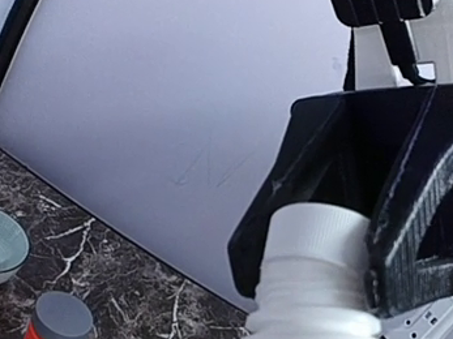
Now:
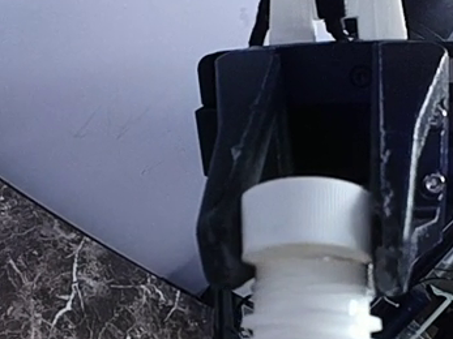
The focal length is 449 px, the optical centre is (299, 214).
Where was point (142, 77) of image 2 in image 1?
[241, 127]
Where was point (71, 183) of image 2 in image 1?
[173, 228]
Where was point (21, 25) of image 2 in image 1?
[121, 78]
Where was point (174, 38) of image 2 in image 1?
[269, 89]
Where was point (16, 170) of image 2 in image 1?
[119, 214]
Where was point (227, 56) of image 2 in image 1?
moved
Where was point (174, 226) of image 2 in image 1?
hidden
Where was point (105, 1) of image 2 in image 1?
[200, 55]
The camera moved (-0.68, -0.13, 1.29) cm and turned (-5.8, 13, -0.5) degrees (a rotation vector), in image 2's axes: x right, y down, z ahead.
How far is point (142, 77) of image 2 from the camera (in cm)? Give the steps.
Same point in image 1: (241, 127)
Lens distortion: too large to triangulate
Estimated depth ≈ 60.5 cm
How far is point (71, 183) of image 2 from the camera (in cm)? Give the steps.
Same point in image 1: (173, 228)
Lens distortion: too large to triangulate
Estimated depth ≈ 65.0 cm
